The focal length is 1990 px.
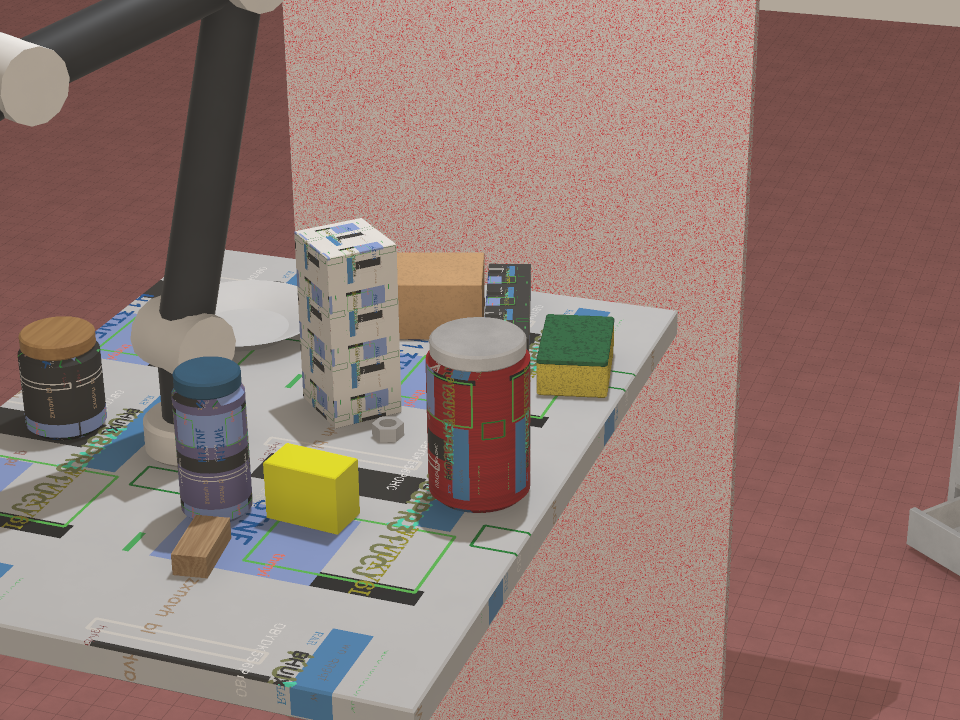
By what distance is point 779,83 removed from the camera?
5651 mm

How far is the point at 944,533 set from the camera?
10.692ft

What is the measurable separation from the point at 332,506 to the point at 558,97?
813 millimetres

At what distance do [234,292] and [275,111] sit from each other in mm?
3433

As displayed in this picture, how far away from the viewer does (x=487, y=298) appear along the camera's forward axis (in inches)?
79.75

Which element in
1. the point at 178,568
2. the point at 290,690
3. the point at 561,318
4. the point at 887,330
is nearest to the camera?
the point at 290,690

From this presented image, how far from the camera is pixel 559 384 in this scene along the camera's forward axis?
6.255ft

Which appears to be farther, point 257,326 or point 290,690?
point 257,326

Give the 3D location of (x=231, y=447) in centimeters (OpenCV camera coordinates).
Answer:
(-20.8, 7.3, 167.0)

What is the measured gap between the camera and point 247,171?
504.9 cm

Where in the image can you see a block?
(311,488)

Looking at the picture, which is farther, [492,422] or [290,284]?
[290,284]

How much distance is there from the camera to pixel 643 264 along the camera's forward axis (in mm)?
2380

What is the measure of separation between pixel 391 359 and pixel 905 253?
2873 millimetres

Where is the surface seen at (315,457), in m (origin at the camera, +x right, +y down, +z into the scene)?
(-0.140, 0.083, 1.692)

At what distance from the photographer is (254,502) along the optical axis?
1735 millimetres

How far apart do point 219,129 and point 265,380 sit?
1.069 ft

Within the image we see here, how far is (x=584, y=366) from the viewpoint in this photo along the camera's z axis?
74.67 inches
